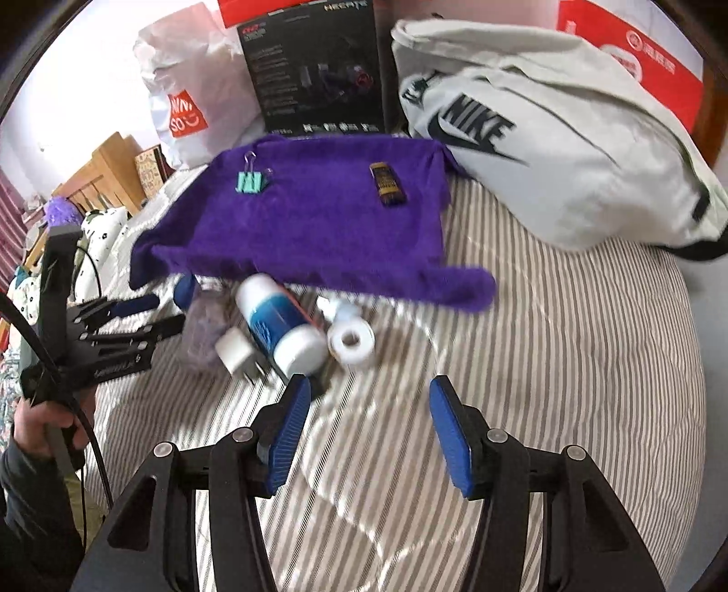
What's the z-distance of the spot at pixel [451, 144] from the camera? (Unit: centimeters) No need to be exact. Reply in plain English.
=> The range from the camera to the spot at pixel [451, 144] is 26cm.
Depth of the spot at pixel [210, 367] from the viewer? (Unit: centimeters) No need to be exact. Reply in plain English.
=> From the lens, the spot at pixel [210, 367] is about 19cm away.
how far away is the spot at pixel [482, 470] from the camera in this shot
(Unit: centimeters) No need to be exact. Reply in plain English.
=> The camera sees the spot at pixel [482, 470] at a depth of 6cm.
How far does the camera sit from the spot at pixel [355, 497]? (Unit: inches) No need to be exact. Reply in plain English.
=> The distance from the camera to the spot at pixel [355, 497] is 6in.
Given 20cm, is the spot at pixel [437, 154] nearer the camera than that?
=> No
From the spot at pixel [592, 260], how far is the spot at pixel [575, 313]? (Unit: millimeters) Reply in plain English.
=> The spot at pixel [575, 313] lies at a distance from the spot at pixel [592, 260] of about 85mm.
